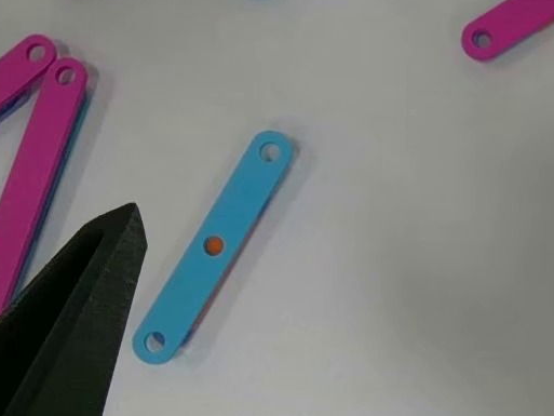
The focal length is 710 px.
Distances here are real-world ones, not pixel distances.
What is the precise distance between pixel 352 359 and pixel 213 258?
0.078m

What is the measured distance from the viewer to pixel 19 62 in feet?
1.178

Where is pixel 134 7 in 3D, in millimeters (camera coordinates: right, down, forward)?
(-70, -100, 371)

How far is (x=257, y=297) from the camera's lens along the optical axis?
0.327m

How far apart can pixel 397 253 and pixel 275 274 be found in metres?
0.057

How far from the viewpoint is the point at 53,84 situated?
1.159 feet

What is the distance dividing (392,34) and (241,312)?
0.153 meters

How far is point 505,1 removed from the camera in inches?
12.78

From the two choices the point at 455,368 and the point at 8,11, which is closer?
the point at 455,368

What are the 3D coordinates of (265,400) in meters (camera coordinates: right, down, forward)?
(-0.005, 0.087, 0.315)

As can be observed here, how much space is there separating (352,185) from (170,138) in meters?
0.092

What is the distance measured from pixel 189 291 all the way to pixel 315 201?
2.81 inches

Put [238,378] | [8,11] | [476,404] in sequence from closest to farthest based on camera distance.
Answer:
[476,404]
[238,378]
[8,11]

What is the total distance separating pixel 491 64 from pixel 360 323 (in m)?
0.140

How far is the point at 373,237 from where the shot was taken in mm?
324

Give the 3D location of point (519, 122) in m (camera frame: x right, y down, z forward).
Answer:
(0.116, -0.040, 0.326)

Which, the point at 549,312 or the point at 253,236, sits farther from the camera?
the point at 253,236

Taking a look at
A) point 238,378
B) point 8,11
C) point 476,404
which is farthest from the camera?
point 8,11

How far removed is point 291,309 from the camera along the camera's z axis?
1.059ft

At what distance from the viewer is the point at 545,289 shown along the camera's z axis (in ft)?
1.003

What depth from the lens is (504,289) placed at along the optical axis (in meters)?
0.309

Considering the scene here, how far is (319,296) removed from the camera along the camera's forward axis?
32.2 centimetres

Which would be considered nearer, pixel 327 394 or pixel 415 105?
pixel 327 394
